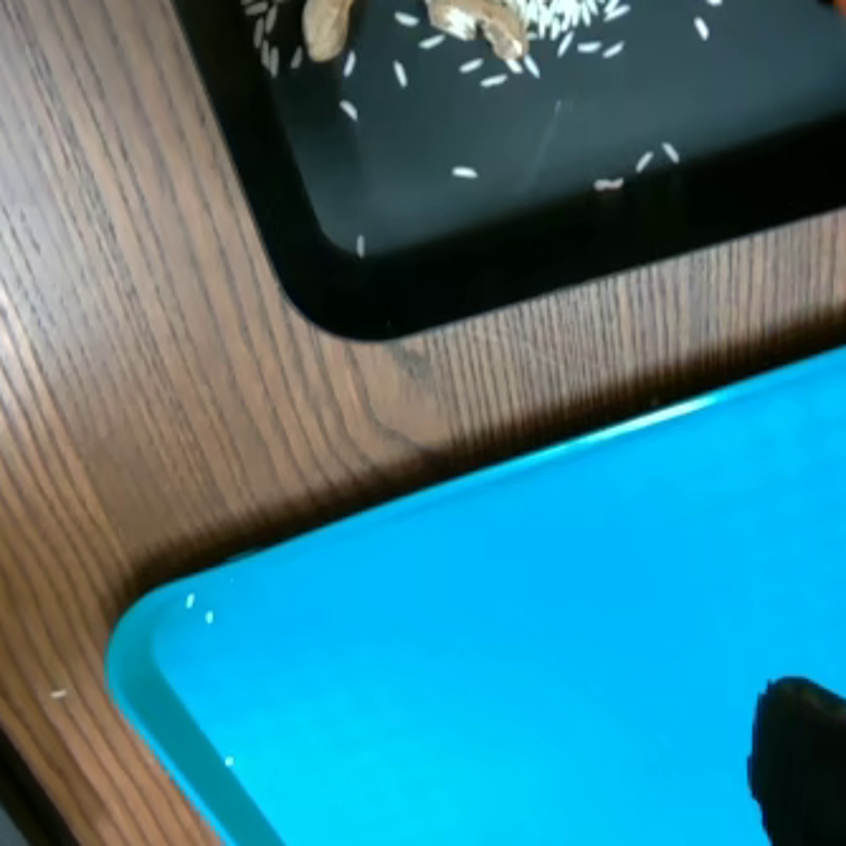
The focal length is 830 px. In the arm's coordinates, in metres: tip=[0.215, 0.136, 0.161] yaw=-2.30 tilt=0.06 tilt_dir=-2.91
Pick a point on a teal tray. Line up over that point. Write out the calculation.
Teal tray: pixel (444, 690)
Spot straight below the gripper: (337, 272)
Gap right in the picture: about 0.042 m
Gap up in the picture: about -0.177 m
Picture right, in the arm's axes = (cos(yaw), sin(yaw)) = (cos(-2.30), sin(-2.30)) = (-0.666, -0.746)
Picture up, in the arm's axes = (-sin(yaw), cos(yaw)) = (0.746, -0.666)
Move = gap right * picture right + gap up * picture up = 0.042 * (-0.666, -0.746) + (-0.177) * (0.746, -0.666) = (-0.160, 0.087) m
New position = tip + move = (0.215, 0.136) + (-0.160, 0.087) = (0.055, 0.223) m
Distance to move = sqrt((-0.160)^2 + 0.087^2) = 0.182 m
Lined up before moving (within 0.02 m)? 0.182 >= 0.02, so no
